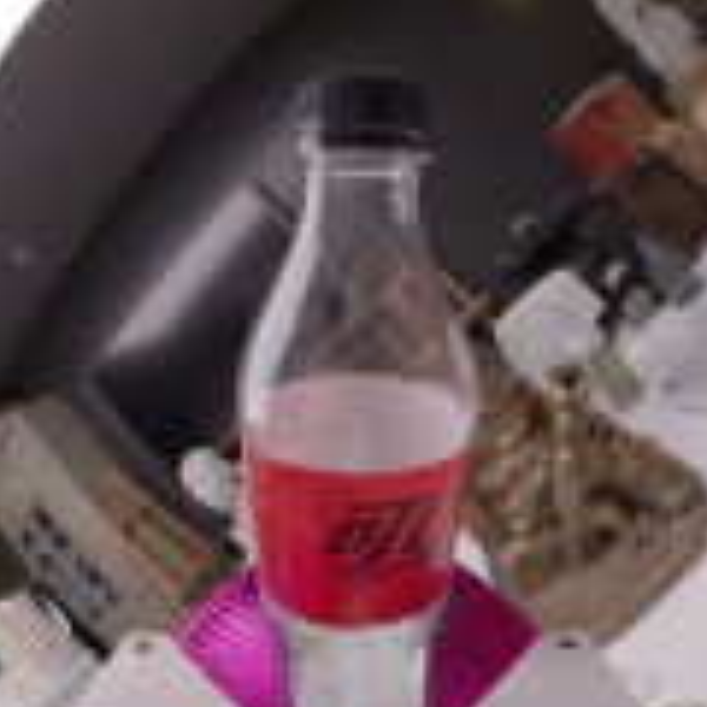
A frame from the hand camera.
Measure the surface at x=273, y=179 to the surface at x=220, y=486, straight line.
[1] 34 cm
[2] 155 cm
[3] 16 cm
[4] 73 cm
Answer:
2
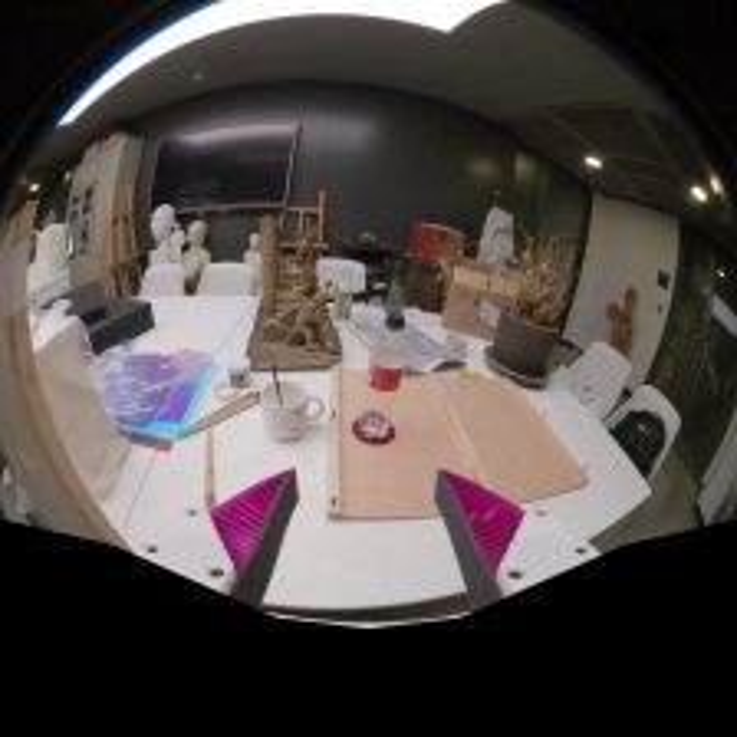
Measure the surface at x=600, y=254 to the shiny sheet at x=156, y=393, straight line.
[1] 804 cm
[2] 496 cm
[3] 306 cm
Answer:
2
